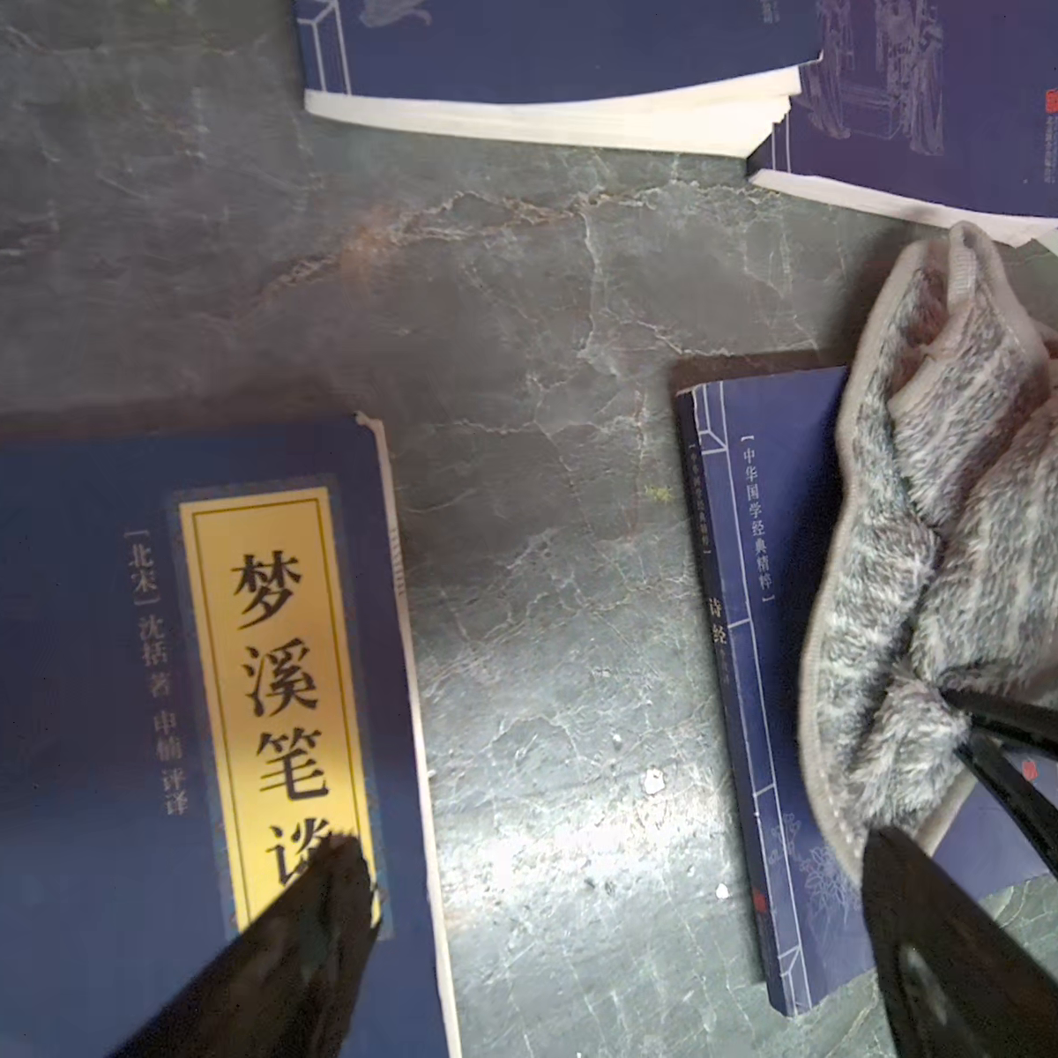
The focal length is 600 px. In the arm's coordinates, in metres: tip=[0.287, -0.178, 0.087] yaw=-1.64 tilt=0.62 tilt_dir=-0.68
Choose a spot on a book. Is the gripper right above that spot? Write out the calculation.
Book: at (748, 641)
Where the gripper would land: (515, 725)
Error right in the image ≈ 0.071 m
Error up in the image ≈ 0.019 m
Image right, in the arm's axes = (cos(yaw), sin(yaw)) = (cos(-1.64), sin(-1.64)) = (-0.069, -0.998)
Image up, in the arm's axes = (-sin(yaw), cos(yaw)) = (0.998, -0.069)
Move = error right * image right + error up * image up = 0.071 * (-0.069, -0.998) + 0.019 * (0.998, -0.069) = (0.014, -0.072) m
Target = tip + move = (0.287, -0.178) + (0.014, -0.072) = (0.301, -0.250) m
Distance to move = sqrt(0.014^2 + (-0.072)^2) = 0.073 m
Lined up (within 0.02 m)? 0.073 >= 0.02, so no
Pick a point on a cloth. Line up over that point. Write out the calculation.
Cloth: at (960, 547)
Where the gripper would land: (515, 725)
Error right in the image ≈ 0.143 m
Error up in the image ≈ 0.045 m
Image right, in the arm's axes = (cos(yaw), sin(yaw)) = (cos(-1.64), sin(-1.64)) = (-0.069, -0.998)
Image up, in the arm's axes = (-sin(yaw), cos(yaw)) = (0.998, -0.069)
Move = error right * image right + error up * image up = 0.143 * (-0.069, -0.998) + 0.045 * (0.998, -0.069) = (0.035, -0.146) m
Target = tip + move = (0.287, -0.178) + (0.035, -0.146) = (0.322, -0.324) m
Distance to move = sqrt(0.035^2 + (-0.146)^2) = 0.150 m
Already lined up (within 0.02 m)? 0.150 >= 0.02, so no
